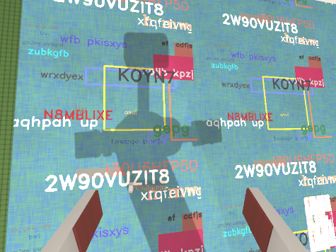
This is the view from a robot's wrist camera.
[request] Please report the left/right offset of the card from the gripper. Answer in inches. A rough figure will do. Tell me briefly.
[reply] Best guess: 10in to the right.
[request] whats the distance to the bolt from the gripper fingers
Answer in inches. A rough figure will do. Tell me briefly.
[reply] Close to 4in.
[request] which way in the cam pic up or down so the jaws face the card
Answer in a sentence.
[reply] Shift down.
[request] depth from camera for the card
Answer in inches. A rough figure will do. Tell me briefly.
[reply] Looks like 11in.
